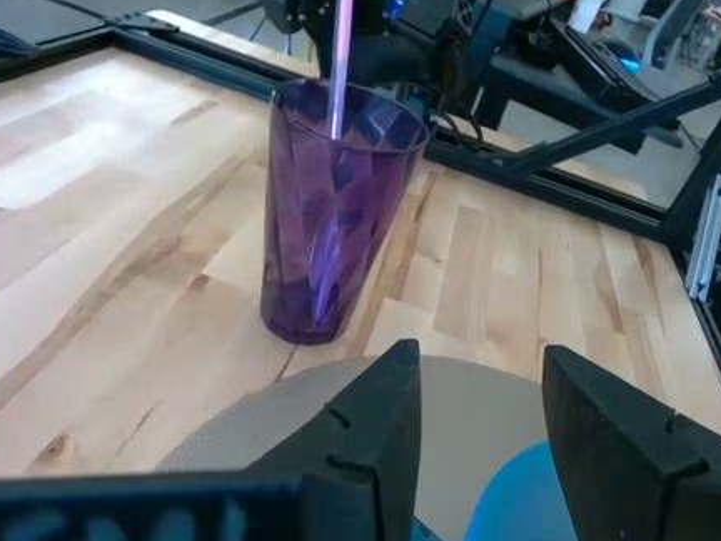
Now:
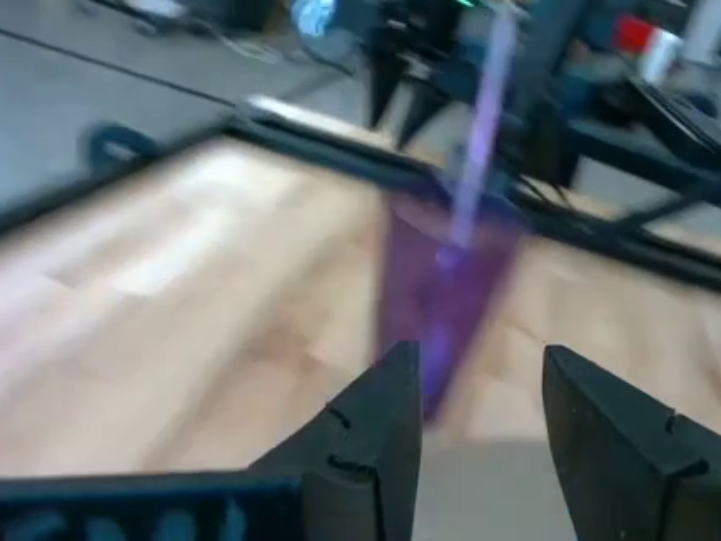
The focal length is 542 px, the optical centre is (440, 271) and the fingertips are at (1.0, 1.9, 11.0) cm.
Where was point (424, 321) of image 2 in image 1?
[317, 243]
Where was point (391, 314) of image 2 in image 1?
[280, 234]
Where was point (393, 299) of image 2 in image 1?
[283, 219]
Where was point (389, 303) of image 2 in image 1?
[279, 222]
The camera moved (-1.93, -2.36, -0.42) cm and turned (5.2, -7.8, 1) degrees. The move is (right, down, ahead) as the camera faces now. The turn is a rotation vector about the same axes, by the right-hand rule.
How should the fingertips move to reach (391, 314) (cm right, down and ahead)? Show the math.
In image 1: (280, 234)
Lens distortion: small
Without the rotation = (280, 234) rotated by (-5.2, 7.8, -1) degrees = (358, 286)
Disparity in x = 358 - 391 = -33 px
Pixels from centre = 358 - 440 = -82 px
Depth = (focal length × move right - pixels from centre × move ahead) / disparity = (542 × (-1.93) - (-82) × (-0.42)) / (-33) = (-1046.06 - 34.44) / (-33) = -1080.5 / (-33) = 32.7 cm
Right of the camera = (x - centre x) × depth / focal length = (391 - 440) × 32.7 / 542 = -3.0 cm
Down from the camera = (y - centre y) × depth / focal length = (314 - 271) × 32.7 / 542 = 2.6 cm
Offset = (right, down, depth) - fingertips = (-3.0, 2.6, 32.7) - (1.0, 1.9, 11.0) = (-4.0, 0.7, 21.7) cm
If I closed now, would that point be between the fingertips? no
